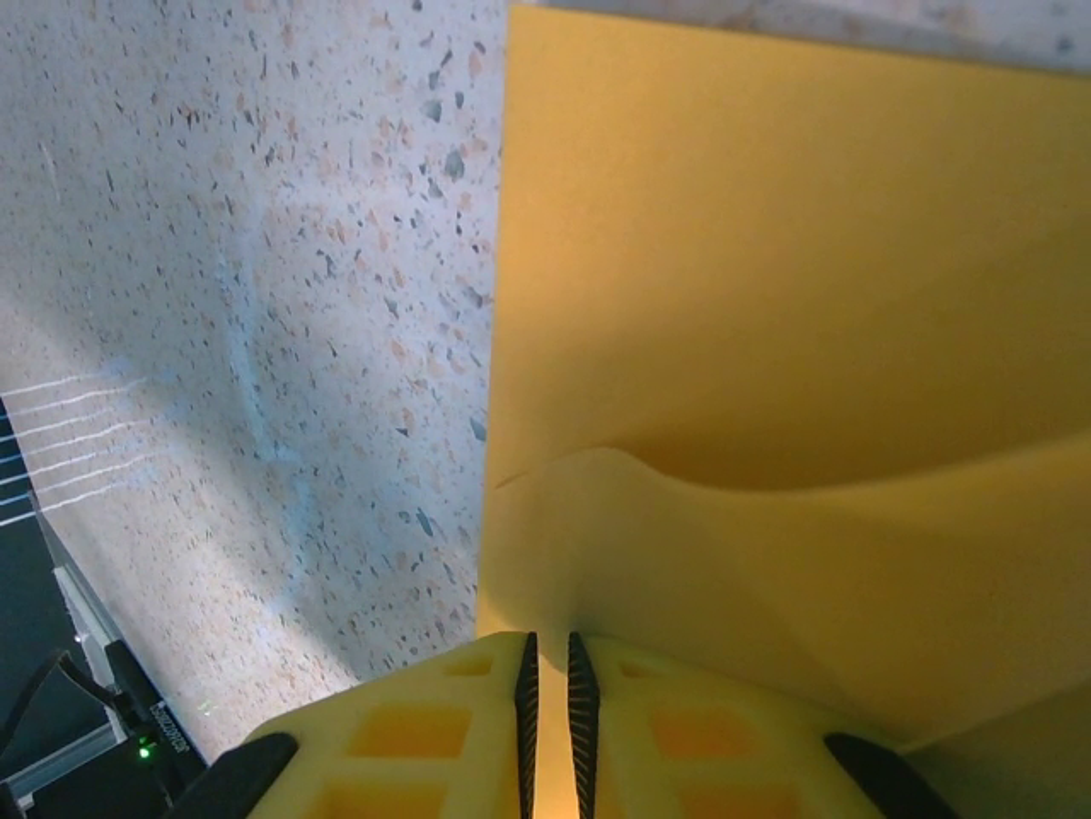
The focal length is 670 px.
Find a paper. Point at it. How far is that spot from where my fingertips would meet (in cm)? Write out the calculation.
Where the fingertips would meet: pixel (557, 664), depth: about 9.3 cm
Paper: pixel (790, 413), depth: about 6.0 cm
Ahead = object depth - fingertip depth = 6.0 - 9.3 = -3.3 cm
Right of the fingertips: about 2.0 cm
Down from the fingertips: about -3.5 cm
Distance = sqrt(ahead^2 + right^2 + down^2) = sqrt((-3.3)^2 + 2.0^2 + (-3.5)^2) = 5.2 cm
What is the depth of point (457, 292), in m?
0.088
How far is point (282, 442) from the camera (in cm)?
14.5
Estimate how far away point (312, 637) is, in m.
0.171
